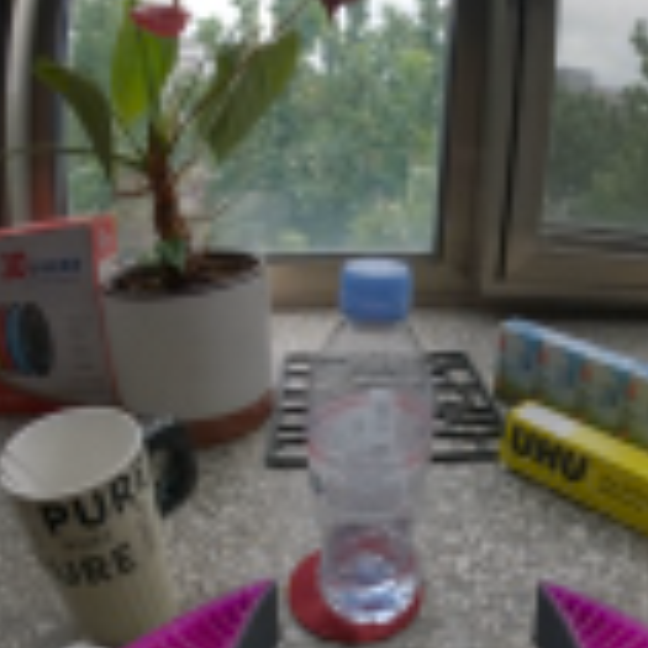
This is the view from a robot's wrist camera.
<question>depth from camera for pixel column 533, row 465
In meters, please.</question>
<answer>0.426 m</answer>
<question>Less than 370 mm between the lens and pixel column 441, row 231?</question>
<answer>No</answer>
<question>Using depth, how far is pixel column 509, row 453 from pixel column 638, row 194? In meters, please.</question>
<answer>0.677 m</answer>
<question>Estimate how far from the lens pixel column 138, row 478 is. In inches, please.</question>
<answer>10.4 in</answer>
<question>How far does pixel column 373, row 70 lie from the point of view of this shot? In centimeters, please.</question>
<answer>78.0 cm</answer>
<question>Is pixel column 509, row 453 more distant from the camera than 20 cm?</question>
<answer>Yes</answer>
